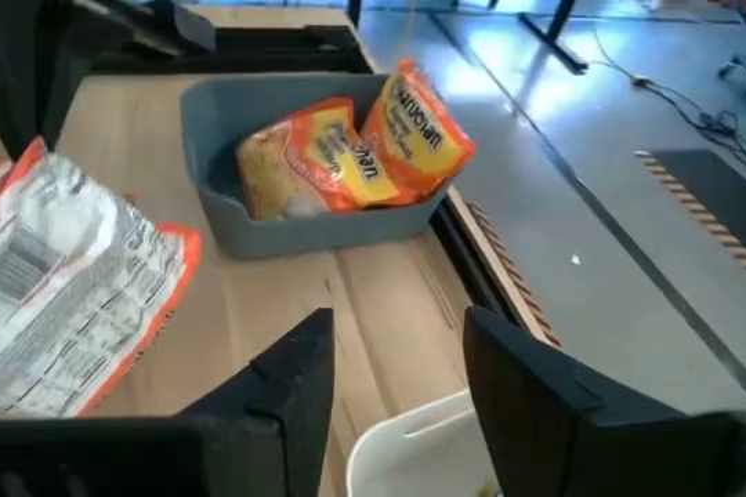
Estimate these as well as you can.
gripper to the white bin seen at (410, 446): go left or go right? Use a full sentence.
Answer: To line up with the white bin seen at (410, 446), the gripper must shift right.
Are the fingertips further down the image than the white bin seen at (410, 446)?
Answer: No.
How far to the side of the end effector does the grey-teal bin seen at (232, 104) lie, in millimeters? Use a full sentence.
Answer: Lining my fingers up with the grey-teal bin seen at (232, 104) takes a sideways move of 121 mm to the left.
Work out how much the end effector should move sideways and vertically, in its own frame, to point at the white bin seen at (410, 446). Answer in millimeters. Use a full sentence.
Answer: The sideways and vertical offset from the gripper's axis to the white bin seen at (410, 446) is 12 mm to the right and 109 mm down.
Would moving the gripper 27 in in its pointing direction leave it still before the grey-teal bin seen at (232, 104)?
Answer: No
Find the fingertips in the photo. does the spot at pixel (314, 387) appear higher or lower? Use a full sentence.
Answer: The spot at pixel (314, 387) is lower in the photo.
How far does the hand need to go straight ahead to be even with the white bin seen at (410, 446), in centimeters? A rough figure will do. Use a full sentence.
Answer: The approach-axis offset between the TCP and the white bin seen at (410, 446) is 7 cm.
